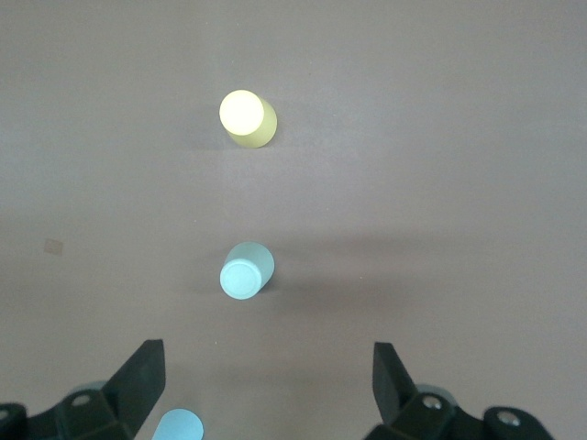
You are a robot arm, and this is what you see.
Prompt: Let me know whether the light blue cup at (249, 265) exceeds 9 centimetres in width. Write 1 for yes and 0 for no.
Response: 0

